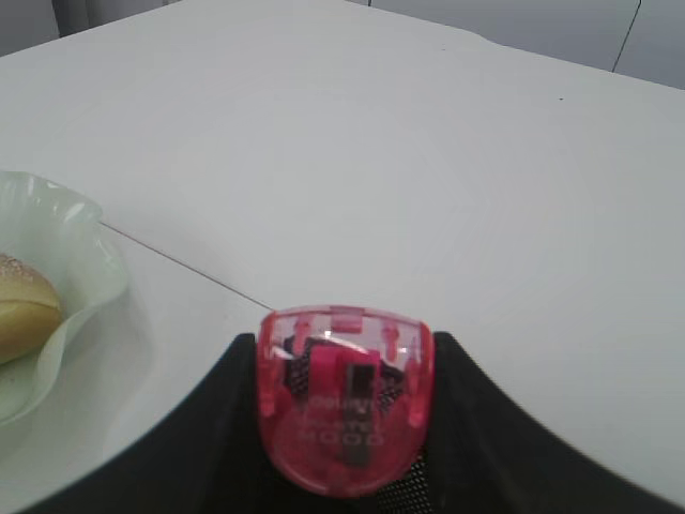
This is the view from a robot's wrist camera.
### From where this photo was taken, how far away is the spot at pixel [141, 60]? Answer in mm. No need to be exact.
That's 623 mm.

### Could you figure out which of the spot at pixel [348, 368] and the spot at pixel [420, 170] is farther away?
The spot at pixel [420, 170] is further.

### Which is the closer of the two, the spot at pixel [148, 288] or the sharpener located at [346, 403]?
I'd say the sharpener located at [346, 403].

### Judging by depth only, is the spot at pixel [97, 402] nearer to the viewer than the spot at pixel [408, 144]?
Yes

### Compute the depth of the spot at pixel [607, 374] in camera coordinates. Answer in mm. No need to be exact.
307 mm or so.

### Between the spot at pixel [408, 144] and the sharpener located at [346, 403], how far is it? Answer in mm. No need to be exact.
Estimated: 427 mm.

